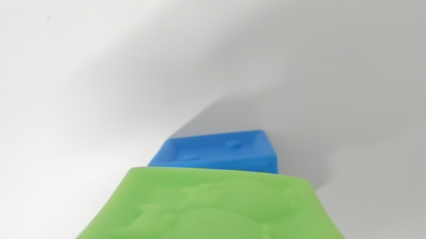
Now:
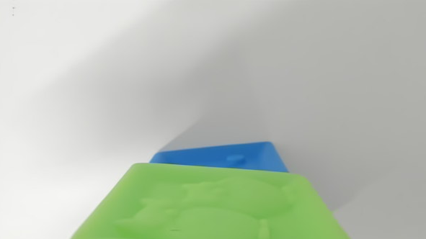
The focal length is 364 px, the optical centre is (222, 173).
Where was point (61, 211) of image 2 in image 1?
[83, 191]
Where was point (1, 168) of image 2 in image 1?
[32, 154]
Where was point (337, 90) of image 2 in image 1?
[320, 85]
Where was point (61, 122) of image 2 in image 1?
[84, 113]
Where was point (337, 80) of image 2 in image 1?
[319, 77]
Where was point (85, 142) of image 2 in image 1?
[104, 131]
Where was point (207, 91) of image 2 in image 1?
[208, 87]
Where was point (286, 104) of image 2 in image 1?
[276, 97]
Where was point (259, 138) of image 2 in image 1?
[253, 127]
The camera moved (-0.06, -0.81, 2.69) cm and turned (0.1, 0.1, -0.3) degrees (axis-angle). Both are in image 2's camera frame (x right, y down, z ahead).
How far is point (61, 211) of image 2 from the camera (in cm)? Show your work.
Same point in image 1: (83, 191)
Lens distortion: small
Corrected for the turn = (83, 191) rotated by (-0.1, -0.1, 0.3) degrees = (82, 191)
Parallax in x = 82 - 61 = 21 px
Pixels from centre = 82 - 222 = -140 px
Depth = (focal length · move right - pixels from centre · move ahead) / parallax = (364 · (-0.06) - (-140) · 2.69) / 21 = (-21.84 - (-376.6)) / 21 = 354.76 / 21 = 16.9 cm
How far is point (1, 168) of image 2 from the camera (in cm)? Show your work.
Same point in image 1: (32, 154)
Lens distortion: small
Corrected for the turn = (32, 154) rotated by (-0.1, -0.1, 0.3) degrees = (31, 154)
Parallax in x = 31 - 1 = 30 px
Pixels from centre = 31 - 222 = -191 px
Depth = (focal length · move right - pixels from centre · move ahead) / parallax = (364 · (-0.06) - (-191) · 2.69) / 30 = (-21.84 - (-513.79)) / 30 = 491.95 / 30 = 16.4 cm
